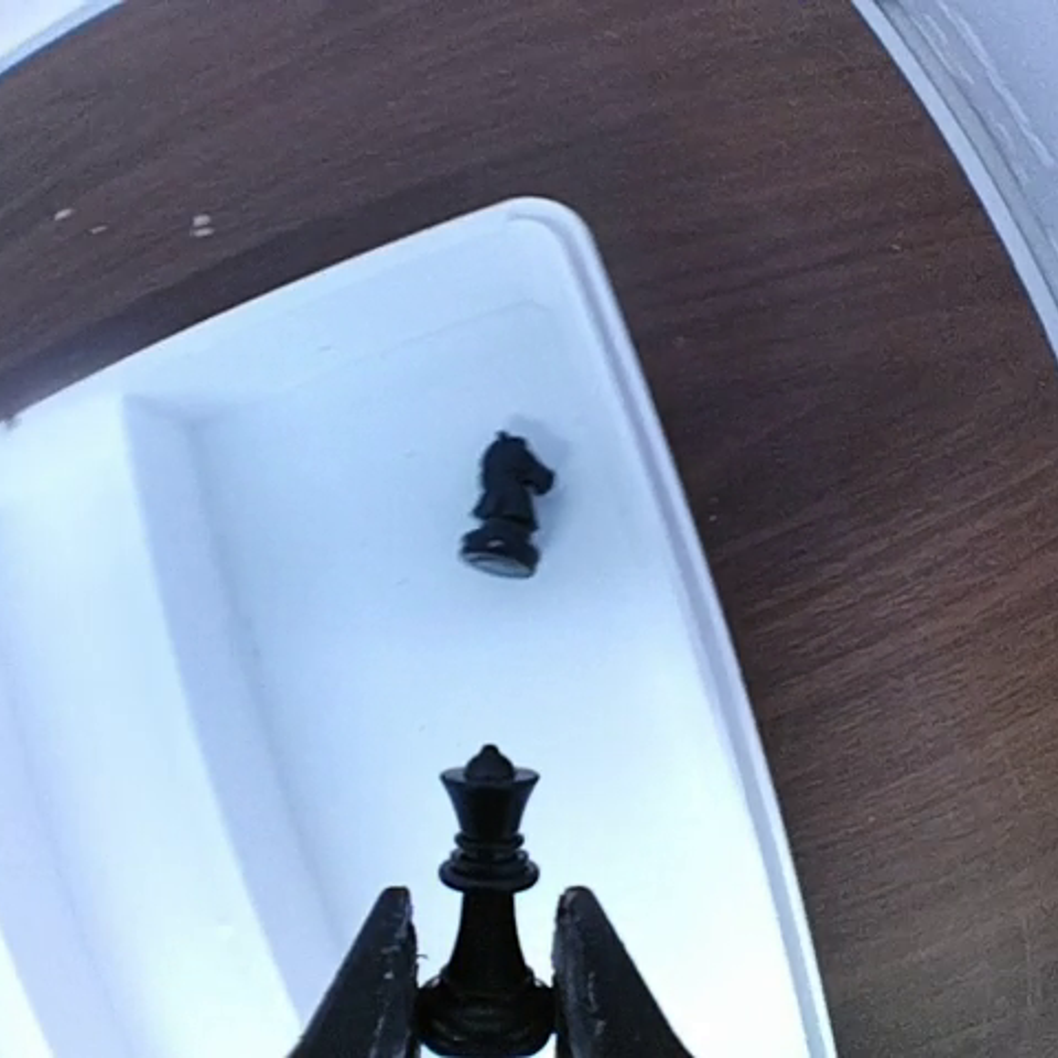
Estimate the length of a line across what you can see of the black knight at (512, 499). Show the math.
Actual span ≈ 3.0 cm
Edge pixels: (495, 571), (526, 443)
Span in the image = √((526 - 495)² + (571 - 443)²) = 132 px
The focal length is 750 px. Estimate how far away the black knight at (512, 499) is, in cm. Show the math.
Distance = focal length · actual span / span in the image = 750 · 3.0 / 132 = 17.0 cm
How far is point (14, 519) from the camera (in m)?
0.191
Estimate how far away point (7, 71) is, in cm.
22.8
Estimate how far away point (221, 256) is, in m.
0.197
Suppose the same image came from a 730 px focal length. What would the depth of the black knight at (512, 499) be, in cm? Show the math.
Distance = focal length · actual span / span in the image = 730 · 3.0 / 132 = 16.6 cm
